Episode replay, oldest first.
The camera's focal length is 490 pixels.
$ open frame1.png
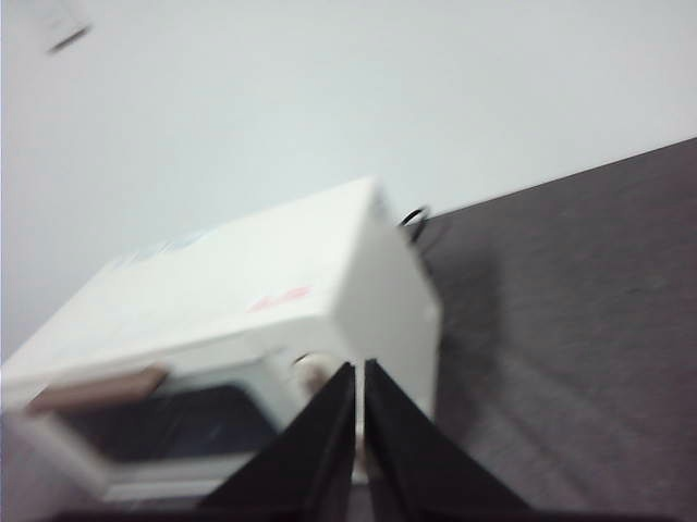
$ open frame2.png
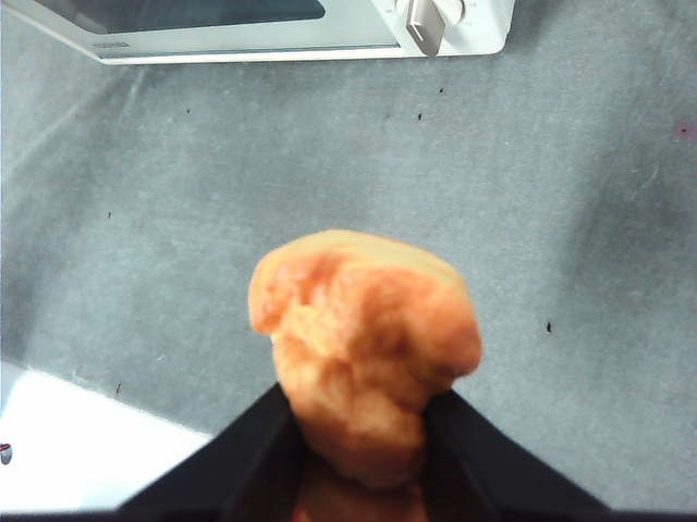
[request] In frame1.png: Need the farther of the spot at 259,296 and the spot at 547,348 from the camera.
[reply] spot at 547,348
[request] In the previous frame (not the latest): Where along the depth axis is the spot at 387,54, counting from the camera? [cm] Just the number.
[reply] 66.1
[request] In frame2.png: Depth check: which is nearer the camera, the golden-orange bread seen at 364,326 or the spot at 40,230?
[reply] golden-orange bread seen at 364,326
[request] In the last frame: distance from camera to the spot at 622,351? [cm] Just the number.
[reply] 27.1
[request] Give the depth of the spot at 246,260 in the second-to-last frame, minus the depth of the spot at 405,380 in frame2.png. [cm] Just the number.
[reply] 32.3
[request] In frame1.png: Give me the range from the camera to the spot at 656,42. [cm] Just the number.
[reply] 61.0
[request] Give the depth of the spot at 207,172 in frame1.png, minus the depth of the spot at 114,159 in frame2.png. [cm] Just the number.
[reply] 31.6
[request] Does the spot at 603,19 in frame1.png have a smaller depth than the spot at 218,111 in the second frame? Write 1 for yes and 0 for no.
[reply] 0
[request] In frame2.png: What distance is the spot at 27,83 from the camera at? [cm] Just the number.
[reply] 54.9
